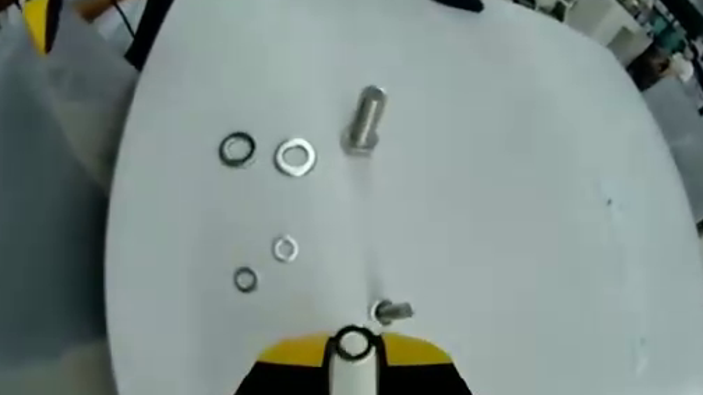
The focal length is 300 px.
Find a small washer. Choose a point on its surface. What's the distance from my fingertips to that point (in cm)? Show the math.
Where the fingertips would meet: at (353, 340), depth ≈ 12.5 cm
Small washer: at (296, 144), depth ≈ 24.8 cm
Forward = object depth − fingertip depth = 24.8 − 12.5 = 12.3 cm
Right of the fingertips ≈ -4.5 cm
Down from the fingertips ≈ -11.4 cm
Total distance = √(forward² + right² + down²) = √(12.3² + (-4.5)² + (-11.4)²) = 17.4 cm
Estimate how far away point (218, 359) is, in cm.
17.7
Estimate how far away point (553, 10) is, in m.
1.196
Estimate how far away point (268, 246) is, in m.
0.214
